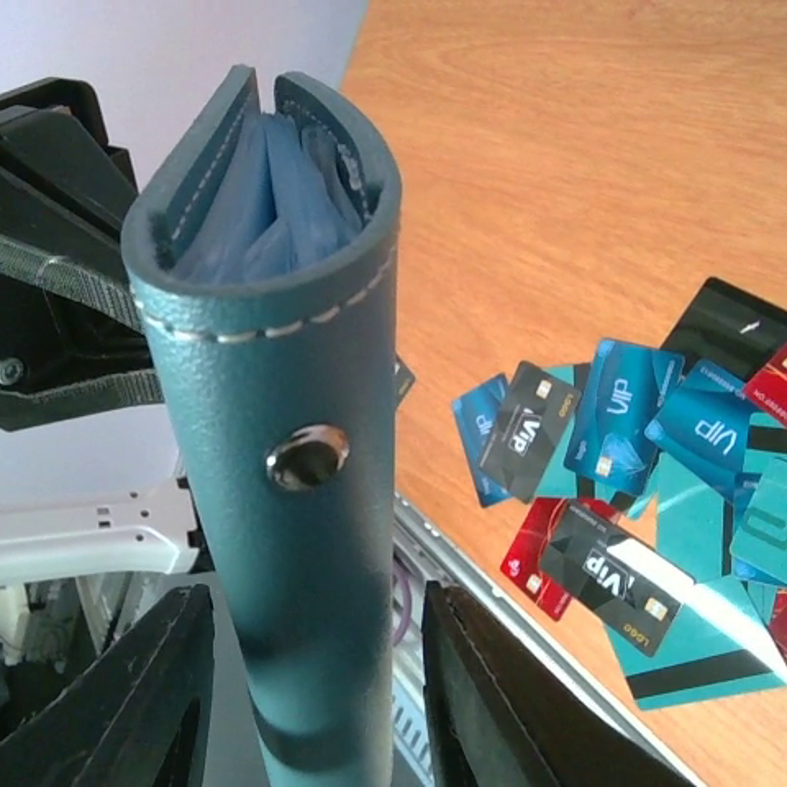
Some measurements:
If I drag the metal snap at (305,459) straight toward the glossy blue VIP card at (633,377), which way does it move in the image, left or right? right
If the metal snap were tagged 'small' and the glossy blue VIP card at (633,377) tagged 'large', would the tags be wrong? no
A person facing toward the camera: which side of the metal snap is the glossy blue VIP card at (633,377) on for them, left or right? left
Is the glossy blue VIP card at (633,377) more likely than the metal snap to fit entirely within the robot hand? no
